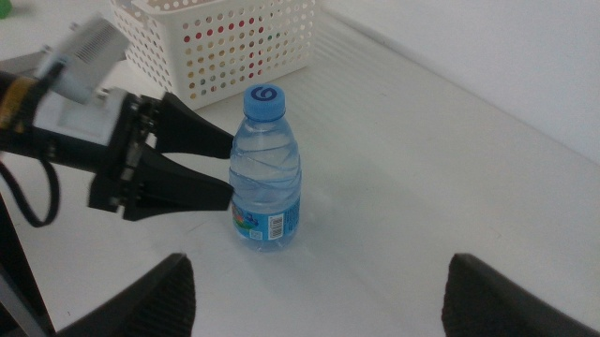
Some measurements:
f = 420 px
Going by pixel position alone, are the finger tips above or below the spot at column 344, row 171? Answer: below
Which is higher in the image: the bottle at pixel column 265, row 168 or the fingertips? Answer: the bottle at pixel column 265, row 168
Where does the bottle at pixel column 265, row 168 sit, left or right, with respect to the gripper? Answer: left
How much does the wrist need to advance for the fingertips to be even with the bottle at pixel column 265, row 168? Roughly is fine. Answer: 210mm
